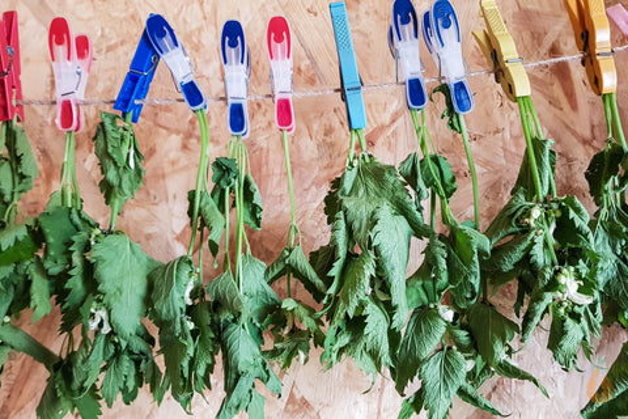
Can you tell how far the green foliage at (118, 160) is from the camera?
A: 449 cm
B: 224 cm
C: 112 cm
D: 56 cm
D
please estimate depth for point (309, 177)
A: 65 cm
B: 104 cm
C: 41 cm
A
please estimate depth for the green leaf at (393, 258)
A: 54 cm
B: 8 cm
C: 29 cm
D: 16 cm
A
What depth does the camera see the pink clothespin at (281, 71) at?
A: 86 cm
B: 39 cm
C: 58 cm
C
